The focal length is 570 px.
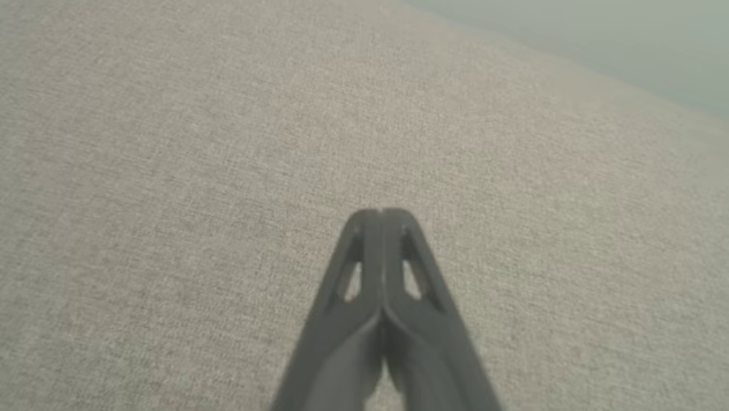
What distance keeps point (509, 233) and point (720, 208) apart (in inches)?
6.25

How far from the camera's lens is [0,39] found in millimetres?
243

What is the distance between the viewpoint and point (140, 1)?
0.978ft

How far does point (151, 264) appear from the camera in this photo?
18.9 centimetres

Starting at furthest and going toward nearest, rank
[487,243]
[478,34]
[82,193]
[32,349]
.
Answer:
[478,34]
[487,243]
[82,193]
[32,349]

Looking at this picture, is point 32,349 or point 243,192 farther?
point 243,192

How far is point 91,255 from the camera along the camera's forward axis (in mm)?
185

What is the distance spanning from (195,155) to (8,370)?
98 mm

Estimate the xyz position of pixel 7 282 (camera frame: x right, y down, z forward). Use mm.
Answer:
(-105, 22, 172)

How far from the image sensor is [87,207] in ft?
0.645

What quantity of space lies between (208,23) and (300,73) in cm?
5.9

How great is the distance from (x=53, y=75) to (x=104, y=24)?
0.050 meters

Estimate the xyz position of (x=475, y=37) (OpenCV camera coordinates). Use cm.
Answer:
(8.4, -12.7, 41.6)

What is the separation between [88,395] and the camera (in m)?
0.159

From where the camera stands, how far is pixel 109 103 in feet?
0.764

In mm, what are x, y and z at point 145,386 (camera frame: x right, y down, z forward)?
(-61, 50, 165)

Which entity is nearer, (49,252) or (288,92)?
(49,252)

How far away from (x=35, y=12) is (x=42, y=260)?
14.9 cm

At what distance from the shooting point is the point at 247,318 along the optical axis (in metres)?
0.186

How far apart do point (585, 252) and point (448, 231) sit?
0.066 m

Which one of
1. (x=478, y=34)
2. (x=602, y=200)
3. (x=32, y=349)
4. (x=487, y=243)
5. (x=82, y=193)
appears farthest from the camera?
(x=478, y=34)

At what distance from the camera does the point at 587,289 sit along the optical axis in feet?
0.774

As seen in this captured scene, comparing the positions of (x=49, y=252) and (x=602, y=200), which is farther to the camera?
(x=602, y=200)
